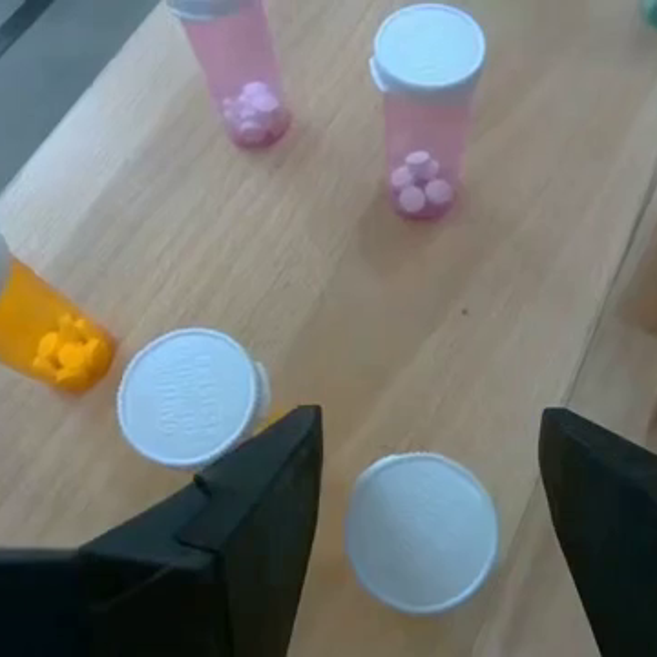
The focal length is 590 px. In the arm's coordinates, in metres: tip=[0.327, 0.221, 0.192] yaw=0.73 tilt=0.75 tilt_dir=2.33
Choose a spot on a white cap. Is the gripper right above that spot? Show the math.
White cap: pixel (424, 519)
Where the gripper would land: (434, 486)
Gap right in the image ≈ -0.005 m
Gap up in the image ≈ -0.016 m
Image right, in the arm's axes = (cos(yaw), sin(yaw)) = (cos(0.73), sin(0.73)) = (0.745, 0.667)
Image up, in the arm's axes = (-sin(yaw), cos(yaw)) = (-0.667, 0.745)
Move = gap right × image right + gap up × image up = -0.005 × (0.745, 0.667) + (-0.016) × (-0.667, 0.745) = (0.007, -0.015) m
Target = tip + move = (0.327, 0.221) + (0.007, -0.015) = (0.334, 0.206) m
Length of the move = √(0.007² + (-0.015)²) = 0.017 m
Lined up (within 0.02 m)? 0.017 < 0.02, so yes
